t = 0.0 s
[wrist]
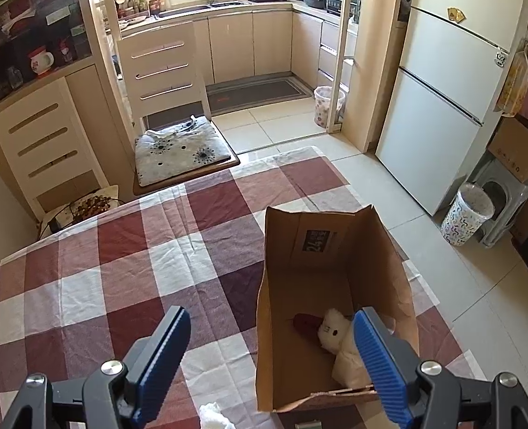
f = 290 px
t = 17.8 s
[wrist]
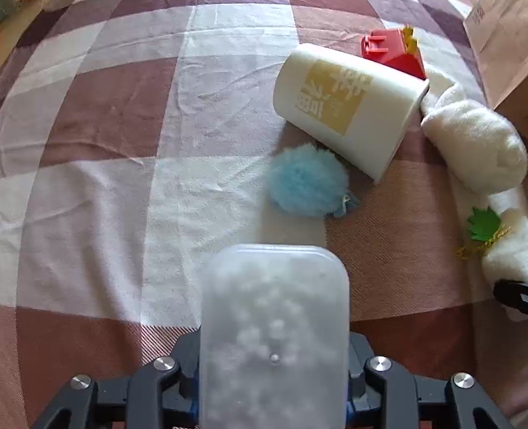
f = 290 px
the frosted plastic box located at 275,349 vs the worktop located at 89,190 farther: worktop
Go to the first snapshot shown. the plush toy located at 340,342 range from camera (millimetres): 343
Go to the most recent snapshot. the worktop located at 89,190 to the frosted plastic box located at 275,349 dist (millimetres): 153
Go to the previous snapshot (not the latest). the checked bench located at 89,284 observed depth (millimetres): 454
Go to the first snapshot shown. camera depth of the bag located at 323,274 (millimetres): 439
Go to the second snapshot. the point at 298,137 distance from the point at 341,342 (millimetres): 142
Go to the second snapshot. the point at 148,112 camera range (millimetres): 186
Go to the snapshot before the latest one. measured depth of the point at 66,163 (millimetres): 1015
